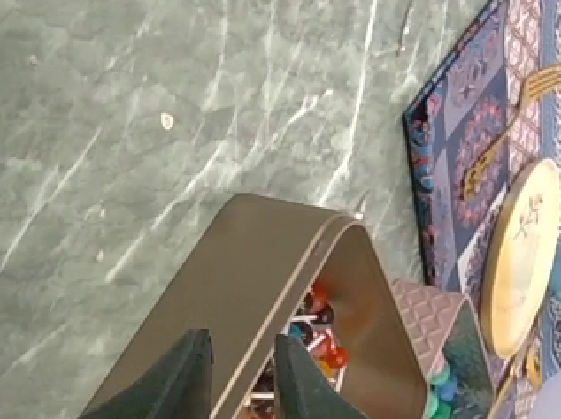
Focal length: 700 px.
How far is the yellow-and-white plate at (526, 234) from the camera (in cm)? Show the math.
True size ≈ 19.6 cm
Edges: (499, 354), (541, 160)
Apparent size = √((541 − 499)² + (354 − 160)²) = 198 px
Depth = focal length × true size / apparent size = 700 × 19.6 / 198 = 69.3 cm
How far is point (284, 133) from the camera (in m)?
0.337
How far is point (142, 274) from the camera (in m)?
0.279
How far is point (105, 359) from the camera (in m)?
0.272
